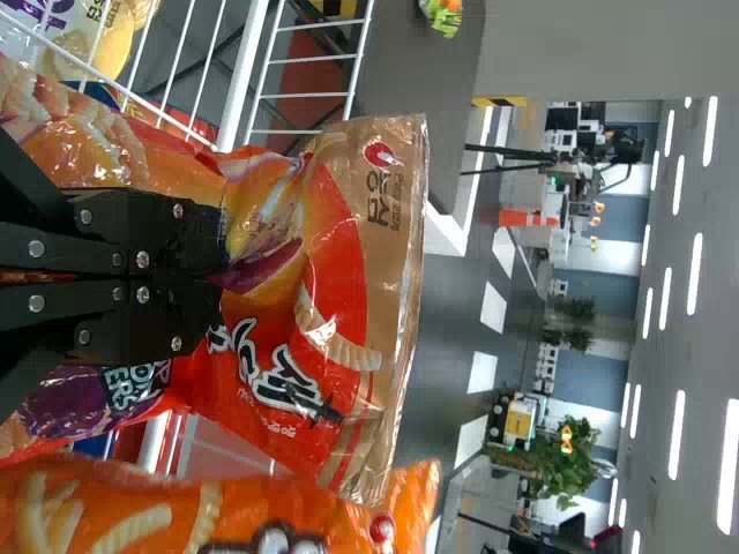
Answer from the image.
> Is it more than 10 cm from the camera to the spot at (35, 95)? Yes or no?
Yes
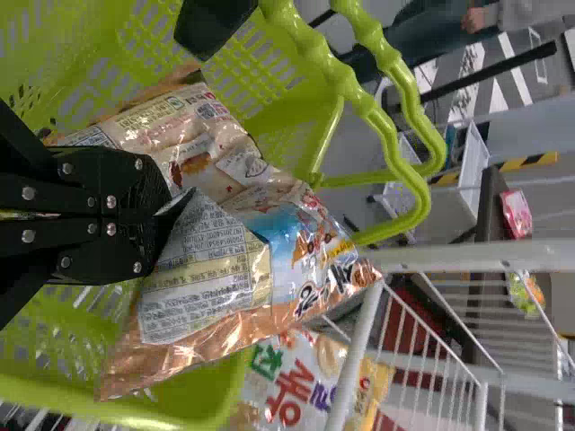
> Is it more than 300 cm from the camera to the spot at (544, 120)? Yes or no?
No
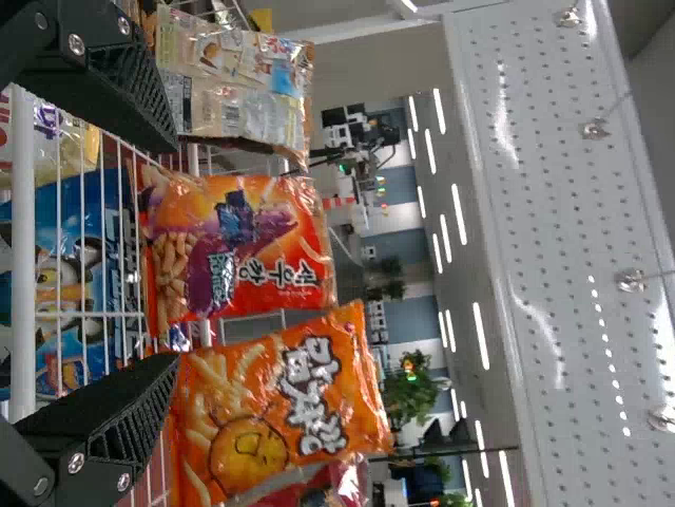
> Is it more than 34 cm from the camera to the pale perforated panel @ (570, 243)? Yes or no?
Yes
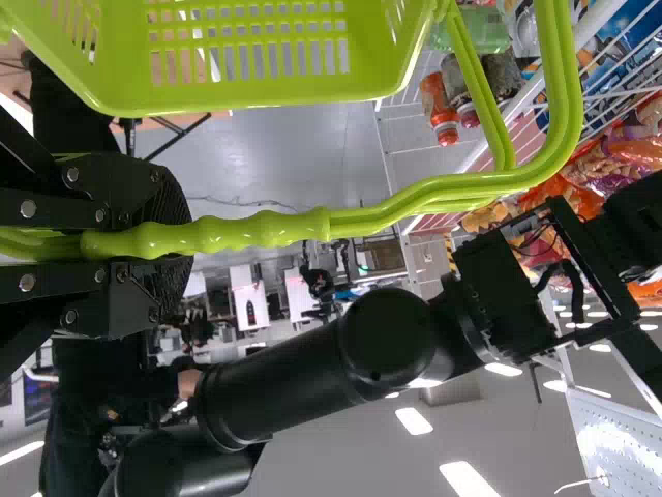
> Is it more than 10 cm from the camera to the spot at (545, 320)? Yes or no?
Yes
